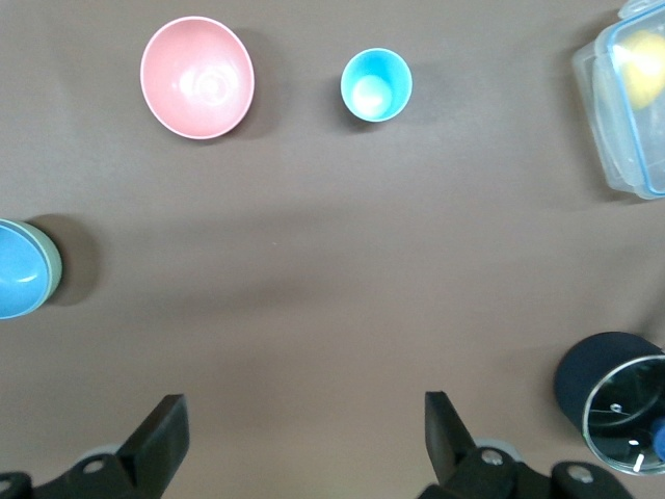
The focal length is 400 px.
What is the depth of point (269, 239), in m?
0.561
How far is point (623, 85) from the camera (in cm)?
44.7
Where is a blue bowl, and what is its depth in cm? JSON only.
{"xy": [20, 268], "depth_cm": 56.1}
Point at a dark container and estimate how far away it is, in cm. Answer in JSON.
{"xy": [607, 399], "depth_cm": 55.8}
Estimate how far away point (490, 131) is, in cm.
52.2
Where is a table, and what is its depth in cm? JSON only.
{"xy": [302, 405], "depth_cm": 61.4}
